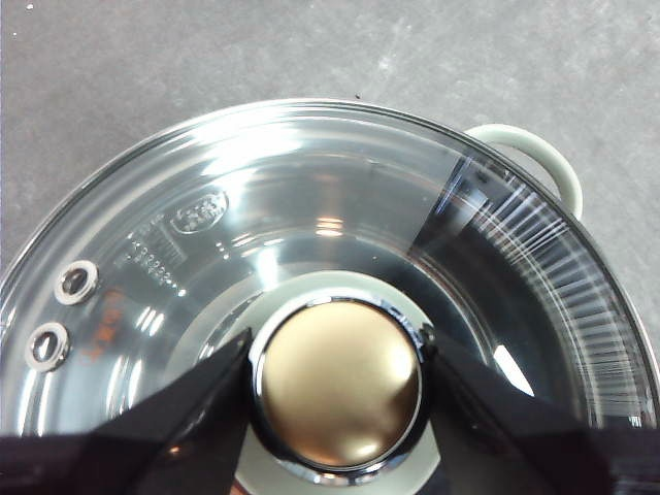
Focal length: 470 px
[request] What depth would a depth sensor at the camera report for the knob at <339, 385> (mm)? No need to be exact. Digits only.
[reply] 106
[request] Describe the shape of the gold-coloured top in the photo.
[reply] The gold-coloured top is round.
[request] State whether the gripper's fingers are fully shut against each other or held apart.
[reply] The gripper's fingers are held apart, one on each side of the gold-topped knob.
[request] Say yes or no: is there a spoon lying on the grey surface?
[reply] No, there isn't one.
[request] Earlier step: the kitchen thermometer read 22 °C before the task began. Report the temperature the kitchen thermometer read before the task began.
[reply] The kitchen thermometer read 22 °C.
